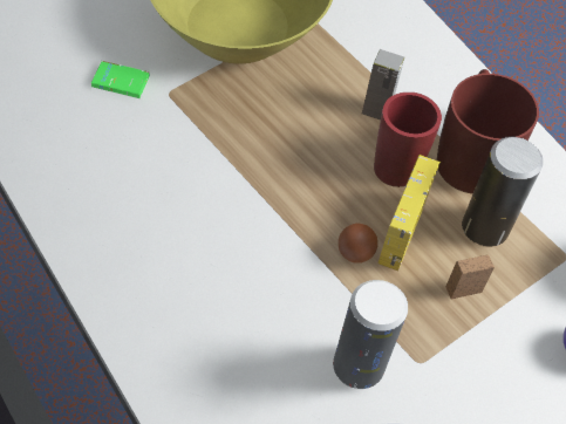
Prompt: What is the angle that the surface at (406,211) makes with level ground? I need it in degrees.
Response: 0

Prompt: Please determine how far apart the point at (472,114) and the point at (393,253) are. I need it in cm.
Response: 21

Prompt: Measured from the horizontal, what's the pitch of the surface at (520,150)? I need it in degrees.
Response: 0

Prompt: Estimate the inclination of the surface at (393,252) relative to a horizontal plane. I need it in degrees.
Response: 90

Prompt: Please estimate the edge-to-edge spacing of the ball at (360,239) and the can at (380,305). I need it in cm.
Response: 9

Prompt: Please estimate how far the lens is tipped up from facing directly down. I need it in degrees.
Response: 35

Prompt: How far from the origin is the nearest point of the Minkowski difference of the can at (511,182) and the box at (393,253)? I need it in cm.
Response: 4

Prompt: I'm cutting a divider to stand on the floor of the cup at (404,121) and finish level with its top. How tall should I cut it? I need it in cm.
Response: 9

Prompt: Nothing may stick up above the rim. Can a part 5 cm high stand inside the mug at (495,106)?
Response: yes

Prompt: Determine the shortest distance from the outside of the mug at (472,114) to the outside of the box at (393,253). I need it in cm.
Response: 3

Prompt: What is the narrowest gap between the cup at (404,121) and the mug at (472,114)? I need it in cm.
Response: 1

